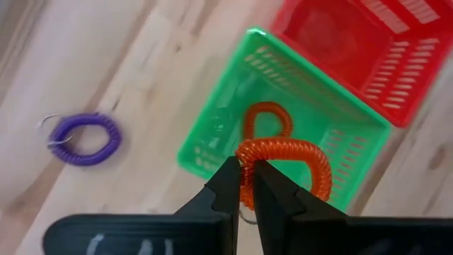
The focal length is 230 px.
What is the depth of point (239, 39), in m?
0.21
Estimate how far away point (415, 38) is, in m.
0.23
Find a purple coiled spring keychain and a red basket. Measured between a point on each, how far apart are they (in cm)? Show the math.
Purple coiled spring keychain: pixel (96, 119), depth ≈ 18.7 cm
Red basket: pixel (376, 42), depth ≈ 24.4 cm
Gap in the image plane ≈ 28.1 cm
Depth gap = 24.4 - 18.7 = 5.7 cm
Distance = √(gap in the image plane² + depth gap²) = √(28.1² + 5.7²) = 28.7 cm
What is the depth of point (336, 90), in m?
0.18
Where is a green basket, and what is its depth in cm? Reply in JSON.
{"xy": [270, 74], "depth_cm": 21.2}
